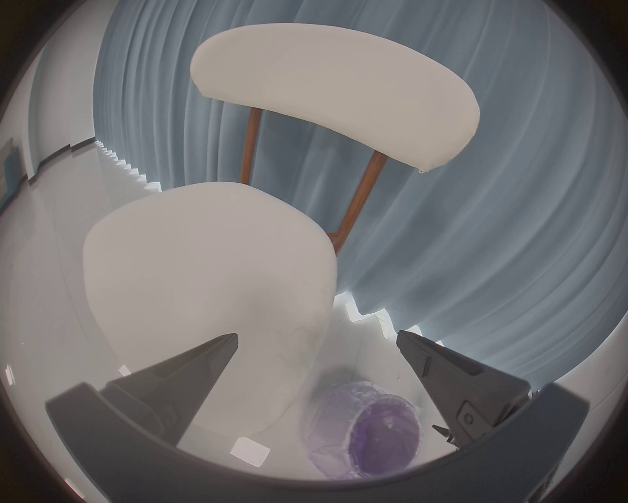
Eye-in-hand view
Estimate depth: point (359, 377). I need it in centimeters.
56.6 centimeters.
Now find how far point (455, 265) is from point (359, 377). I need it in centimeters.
57.4 centimeters.
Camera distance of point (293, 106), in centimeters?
23.6 centimeters.
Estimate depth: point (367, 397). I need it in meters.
0.332 meters.
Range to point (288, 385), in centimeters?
16.9 centimeters.
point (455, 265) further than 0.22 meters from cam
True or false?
True.
